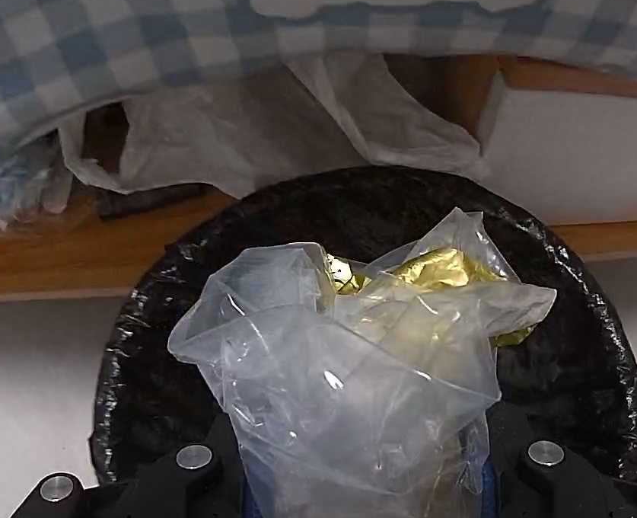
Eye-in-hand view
is there a black-lined bin here
True or false? Answer: True
